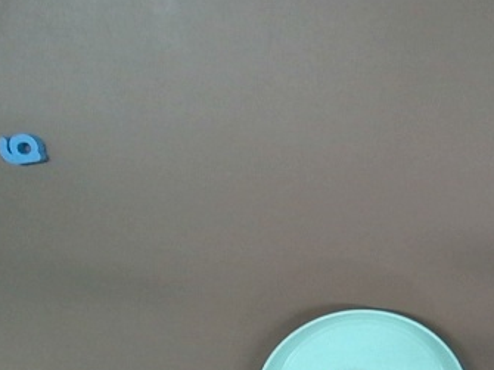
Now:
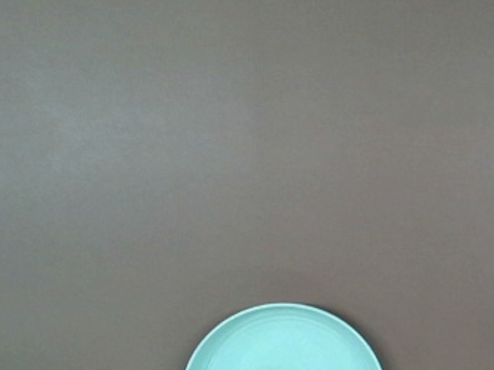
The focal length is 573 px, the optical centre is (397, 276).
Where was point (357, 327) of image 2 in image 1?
[452, 346]
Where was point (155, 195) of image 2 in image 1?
[270, 163]
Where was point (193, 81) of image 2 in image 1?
[341, 47]
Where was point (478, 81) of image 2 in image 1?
out of view
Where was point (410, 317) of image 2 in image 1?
out of view
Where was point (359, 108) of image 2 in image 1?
out of view
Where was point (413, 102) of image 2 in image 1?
out of view
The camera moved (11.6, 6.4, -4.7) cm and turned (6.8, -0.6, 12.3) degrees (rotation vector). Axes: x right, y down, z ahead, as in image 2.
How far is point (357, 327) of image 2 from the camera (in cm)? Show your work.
In image 1: (452, 346)
Lens distortion: small
Without the rotation = (452, 346) rotated by (-6.8, 0.6, -12.3) degrees = (481, 402)
Shift in x = 481 - 357 = 124 px
Pixels from centre = 481 - 397 = 84 px
Depth = (focal length × move right - pixels from centre × move ahead) / shift = (573 × 11.6 - 84 × (-4.7)) / 124 = (6646.8 - (-394.8)) / 124 = 7041.6 / 124 = 56.8 cm
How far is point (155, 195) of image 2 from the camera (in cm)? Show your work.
In image 1: (270, 163)
Lens distortion: small
Without the rotation = (270, 163) rotated by (-6.8, 0.6, -12.3) degrees = (264, 260)
Shift in x = 264 - 155 = 109 px
Pixels from centre = 264 - 397 = -133 px
Depth = (focal length × move right - pixels from centre × move ahead) / shift = (573 × 11.6 - (-133) × (-4.7)) / 109 = (6646.8 - 625.1) / 109 = 6021.7 / 109 = 55.2 cm
